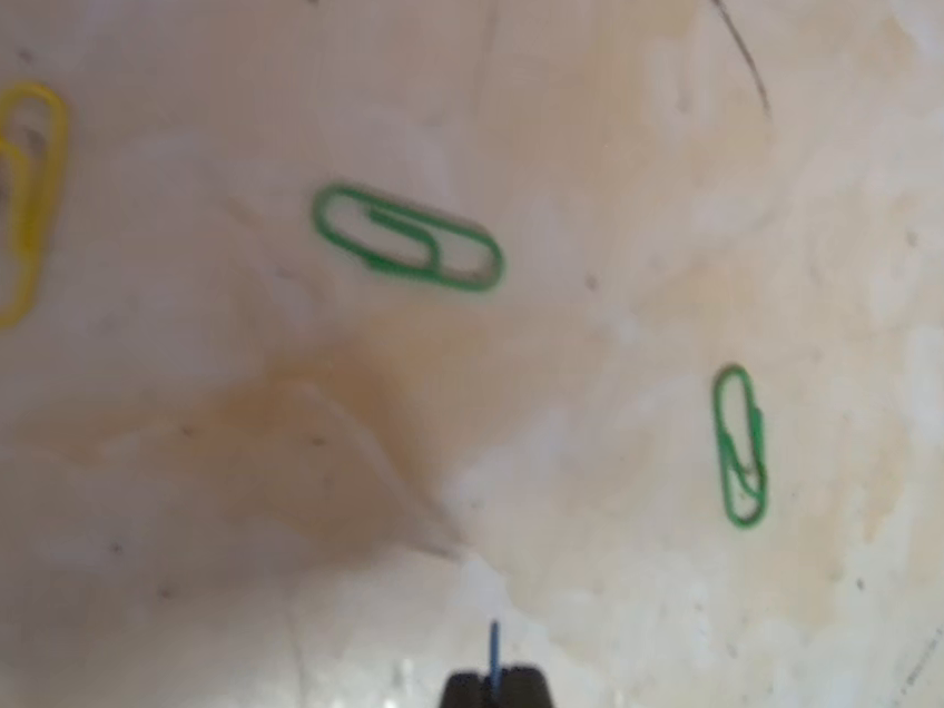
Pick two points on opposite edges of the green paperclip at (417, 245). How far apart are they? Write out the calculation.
Physical size ≈ 2.9 cm
Edges: (313, 212), (502, 272)
Size in pixels = √((502 − 313)² + (272 − 212)²) = 198 px
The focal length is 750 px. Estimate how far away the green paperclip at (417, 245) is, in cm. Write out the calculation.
Depth = focal length × physical size ÷ size in pixels = 750 × 2.9 ÷ 198 = 11.0 cm
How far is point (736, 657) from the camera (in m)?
0.140
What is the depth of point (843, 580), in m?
0.147
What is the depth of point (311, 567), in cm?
11.0
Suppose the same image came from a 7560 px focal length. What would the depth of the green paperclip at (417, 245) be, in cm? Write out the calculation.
Depth = focal length × physical size ÷ size in pixels = 7560 × 2.9 ÷ 198 = 110.7 cm
